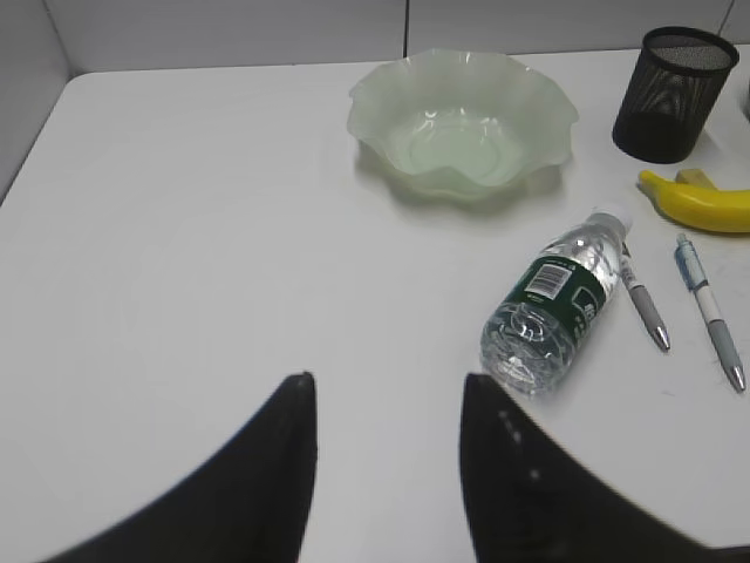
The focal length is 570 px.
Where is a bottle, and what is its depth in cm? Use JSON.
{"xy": [532, 337], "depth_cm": 36.6}
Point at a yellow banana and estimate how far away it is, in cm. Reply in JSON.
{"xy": [688, 204], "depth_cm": 49.3}
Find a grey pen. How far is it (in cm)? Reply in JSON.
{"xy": [686, 255], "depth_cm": 47.4}
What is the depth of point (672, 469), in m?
0.36
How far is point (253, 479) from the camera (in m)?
0.08
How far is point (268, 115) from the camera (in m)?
0.62
